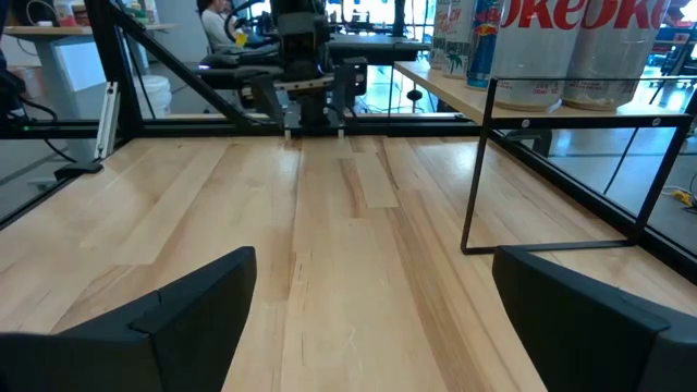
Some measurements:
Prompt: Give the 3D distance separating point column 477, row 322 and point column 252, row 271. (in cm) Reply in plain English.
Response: That's roughly 26.9 cm.

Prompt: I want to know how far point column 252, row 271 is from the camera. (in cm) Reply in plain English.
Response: That's 10.2 cm.

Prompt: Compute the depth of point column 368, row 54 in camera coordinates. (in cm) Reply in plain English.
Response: 108.8 cm from the camera.

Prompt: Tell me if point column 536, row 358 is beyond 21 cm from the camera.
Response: No.

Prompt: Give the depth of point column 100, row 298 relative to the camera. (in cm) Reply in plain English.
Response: It's 32.4 cm away.

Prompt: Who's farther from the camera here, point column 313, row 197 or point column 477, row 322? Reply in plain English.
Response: Point column 313, row 197 is more distant.

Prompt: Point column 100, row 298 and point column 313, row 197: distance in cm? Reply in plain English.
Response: They're about 27.4 cm apart.

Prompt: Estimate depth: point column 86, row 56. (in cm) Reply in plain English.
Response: Estimated at 213.3 cm.

